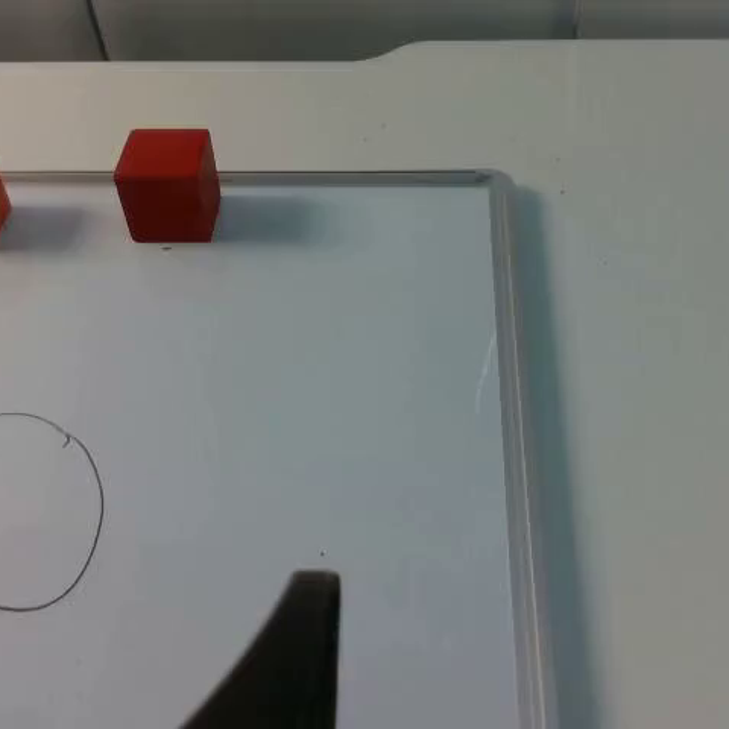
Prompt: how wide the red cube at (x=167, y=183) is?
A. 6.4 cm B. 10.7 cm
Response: A.

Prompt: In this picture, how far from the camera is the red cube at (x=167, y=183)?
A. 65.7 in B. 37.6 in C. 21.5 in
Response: C.

